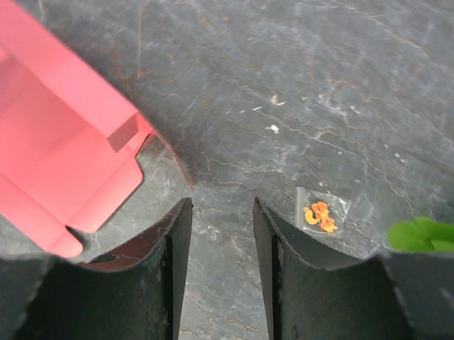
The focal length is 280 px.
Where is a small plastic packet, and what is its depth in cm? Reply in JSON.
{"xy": [322, 212], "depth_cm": 24.1}
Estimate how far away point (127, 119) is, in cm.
15.1
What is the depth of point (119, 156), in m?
0.23
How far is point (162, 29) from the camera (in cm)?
23.2
